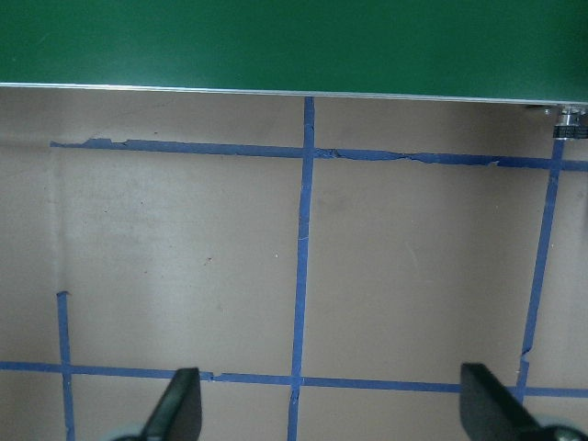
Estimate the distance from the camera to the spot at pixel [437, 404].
The distance from the camera to the spot at pixel [437, 404] is 18.1 inches.

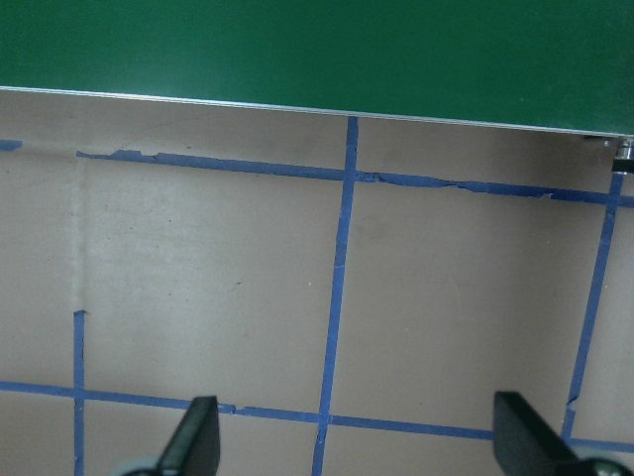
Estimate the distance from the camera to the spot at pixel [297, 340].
The distance from the camera to the spot at pixel [297, 340] is 17.6 inches.

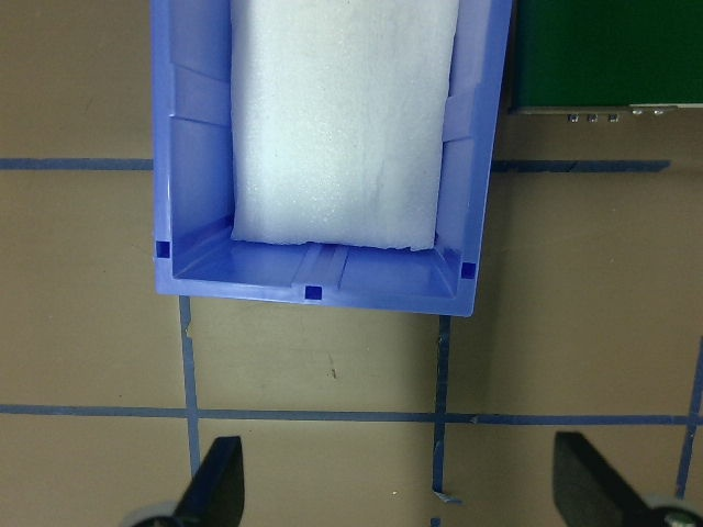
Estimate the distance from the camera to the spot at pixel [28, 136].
The distance from the camera to the spot at pixel [28, 136] is 17.1 inches.

